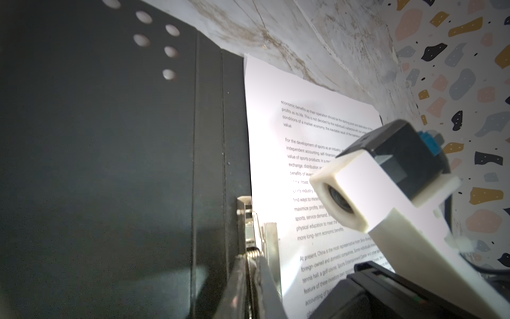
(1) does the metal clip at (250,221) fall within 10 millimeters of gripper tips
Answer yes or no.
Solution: no
